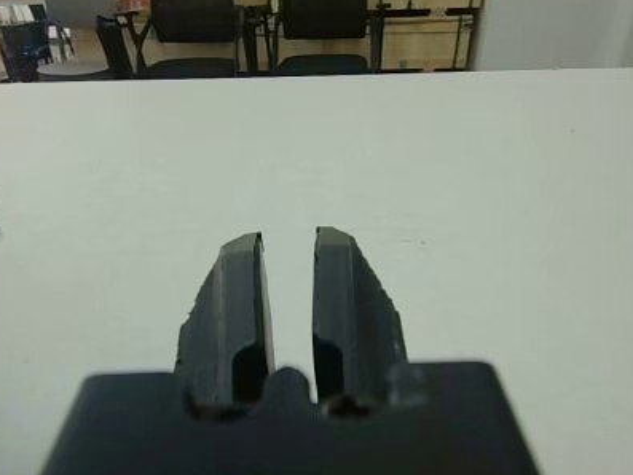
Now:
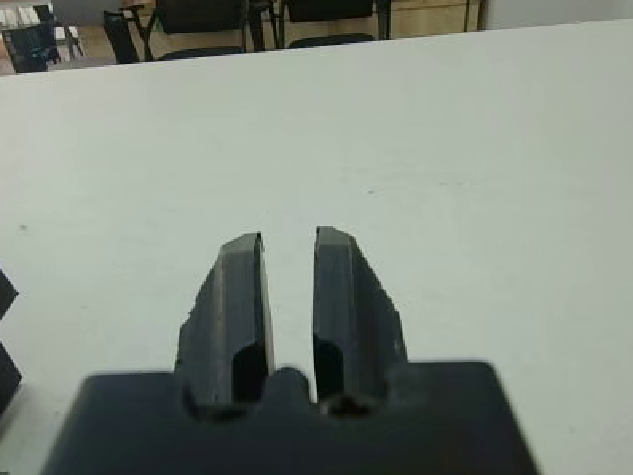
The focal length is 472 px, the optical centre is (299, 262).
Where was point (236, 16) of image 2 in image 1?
[231, 29]
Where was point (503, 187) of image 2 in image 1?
[466, 243]
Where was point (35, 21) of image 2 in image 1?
[29, 19]
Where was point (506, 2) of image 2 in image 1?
[495, 36]
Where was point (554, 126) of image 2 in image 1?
[522, 179]
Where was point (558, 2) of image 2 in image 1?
[546, 36]
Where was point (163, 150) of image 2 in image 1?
[137, 179]
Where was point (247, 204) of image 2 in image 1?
[214, 246]
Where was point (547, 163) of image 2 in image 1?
[512, 219]
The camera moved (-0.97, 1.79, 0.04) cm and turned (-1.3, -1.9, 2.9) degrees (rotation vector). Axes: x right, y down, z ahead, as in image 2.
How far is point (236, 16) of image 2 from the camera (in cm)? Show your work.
Match in image 1: (231, 29)
Lens distortion: small
With the camera's turn undone = (231, 29) rotated by (1.3, 1.9, -2.9) degrees = (234, 20)
Shift in y = 20 − 16 = 4 px, too small to triangulate
Estimated depth ≈ 234.7 cm
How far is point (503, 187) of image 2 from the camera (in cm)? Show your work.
Match in image 1: (466, 243)
Lens distortion: small
With the camera's turn undone = (466, 243) rotated by (1.3, 1.9, -2.9) degrees = (483, 223)
Shift in y = 223 − 187 = 36 px
Pixels from centre = 223 − 262 = -39 px
Depth = (focal length × move down − pixels from centre × move ahead) / shift = (472 × 1.79 − (-39) × 0.04) / 36 = (844.88 − (-1.56)) / 36 = 846.44 / 36 = 23.5 cm
